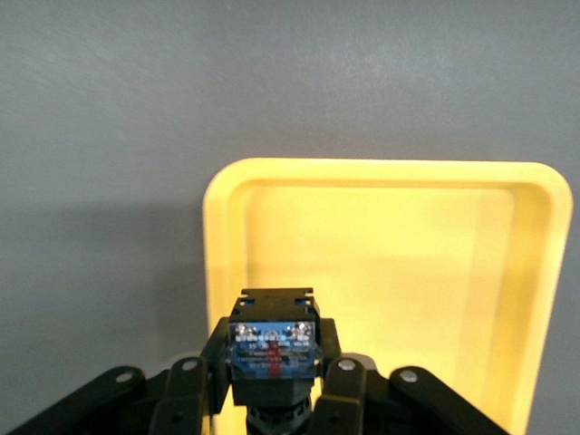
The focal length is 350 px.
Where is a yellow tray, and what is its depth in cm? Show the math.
Position in the image: (431, 258)
Opposite edges: (205, 230), (551, 304)
Apparent span = √((551 - 205)² + (304 - 230)²) = 354 px
Real span ≈ 27.0 cm
Distance = focal length × real span / apparent span = 350 × 27.0 / 354 = 26.7 cm
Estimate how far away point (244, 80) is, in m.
0.249
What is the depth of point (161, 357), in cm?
29.9
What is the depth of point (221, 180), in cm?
23.1
